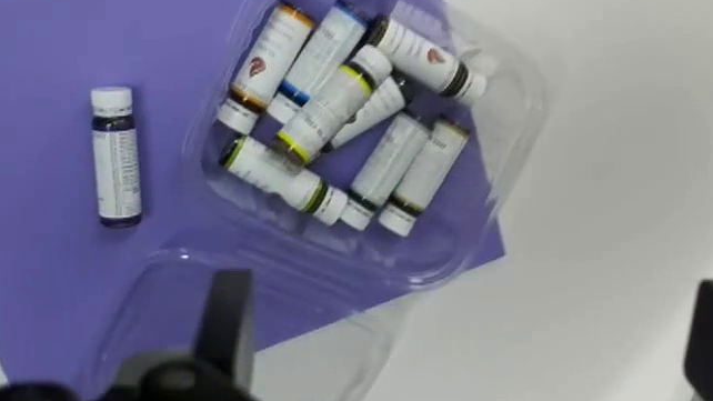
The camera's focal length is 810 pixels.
- Where in the image do you see the loose bottle, and how far from the camera (in meters)?
- (116, 158), 0.445m
- how far is the point at (631, 99) from the point at (620, 352) in real life
Tell me briefly.
- 0.189m
